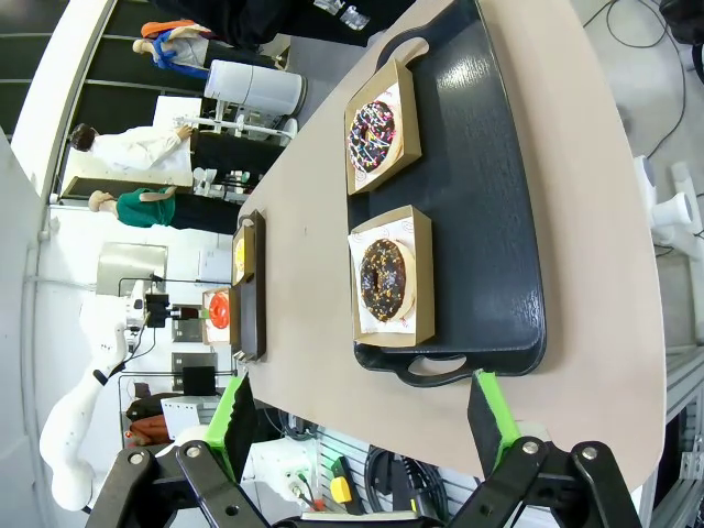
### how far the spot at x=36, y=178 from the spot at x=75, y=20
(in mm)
2068 mm

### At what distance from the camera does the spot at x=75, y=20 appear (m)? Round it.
3.29 m

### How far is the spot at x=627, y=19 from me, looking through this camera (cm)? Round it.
80 cm

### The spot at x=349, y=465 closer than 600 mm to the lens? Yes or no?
No

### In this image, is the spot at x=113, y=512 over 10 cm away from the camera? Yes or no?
No

